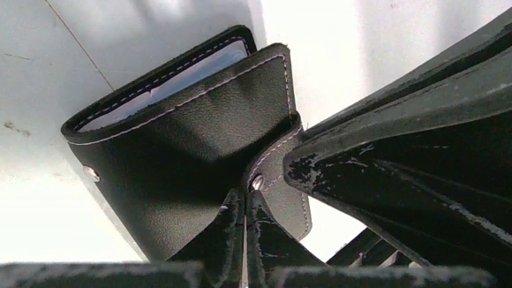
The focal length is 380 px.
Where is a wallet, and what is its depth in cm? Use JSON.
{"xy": [186, 137], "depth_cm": 12.8}
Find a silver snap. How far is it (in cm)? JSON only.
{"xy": [257, 183], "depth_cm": 15.1}
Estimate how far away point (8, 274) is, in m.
0.034
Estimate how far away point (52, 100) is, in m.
0.114
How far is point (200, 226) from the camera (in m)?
0.149
